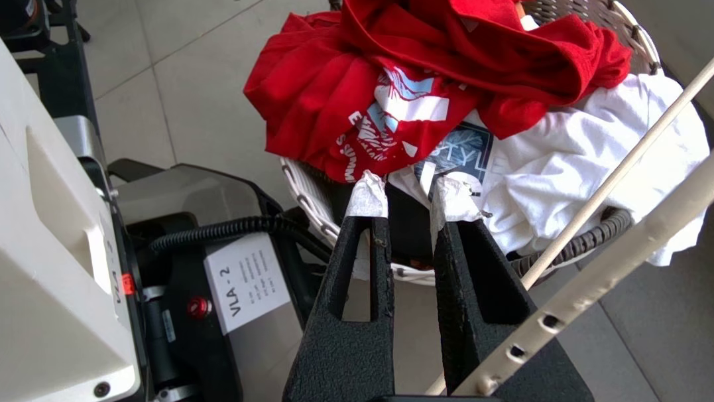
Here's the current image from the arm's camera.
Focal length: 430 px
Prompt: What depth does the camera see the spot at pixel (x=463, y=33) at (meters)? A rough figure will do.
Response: ~0.37 m

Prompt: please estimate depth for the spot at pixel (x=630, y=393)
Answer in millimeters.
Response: ~577 mm

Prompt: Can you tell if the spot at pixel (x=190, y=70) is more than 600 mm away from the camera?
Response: yes

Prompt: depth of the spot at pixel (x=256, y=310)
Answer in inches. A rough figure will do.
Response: ~20 in

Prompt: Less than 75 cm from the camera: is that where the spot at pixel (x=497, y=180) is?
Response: yes

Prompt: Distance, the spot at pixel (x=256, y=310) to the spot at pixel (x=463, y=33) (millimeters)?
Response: ~373 mm

